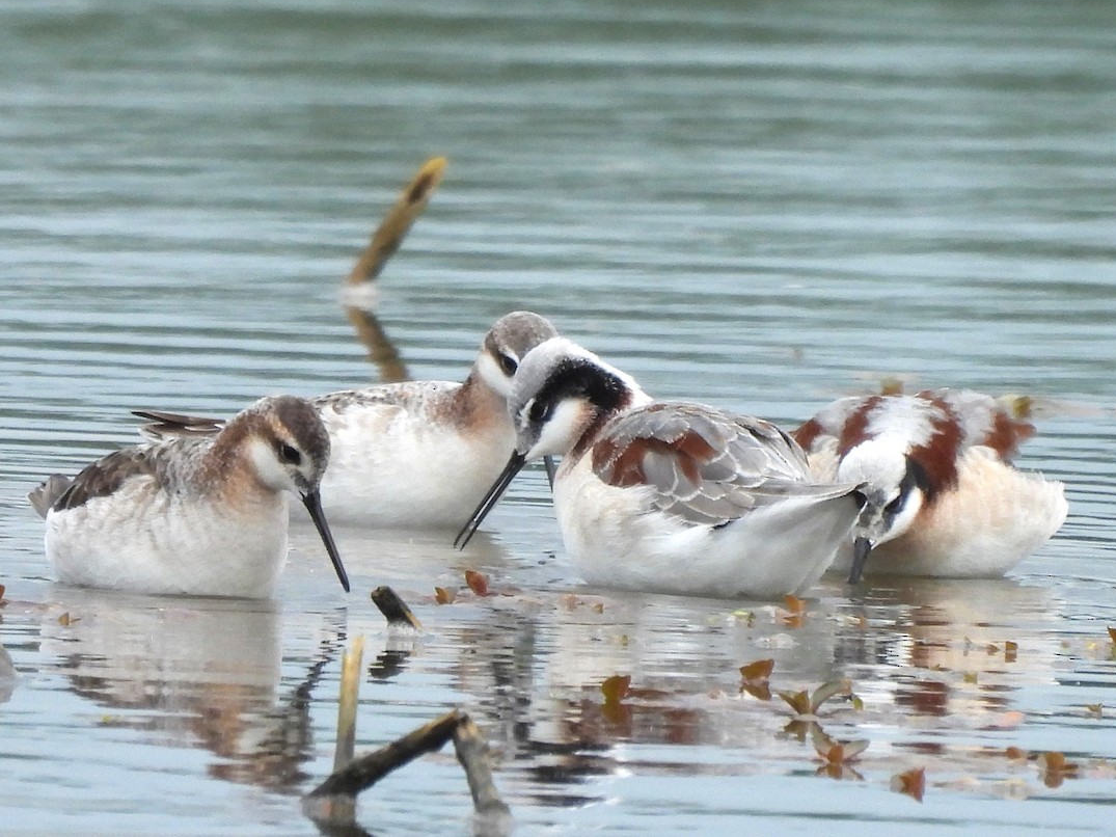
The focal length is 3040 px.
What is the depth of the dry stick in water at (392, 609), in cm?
1089.8
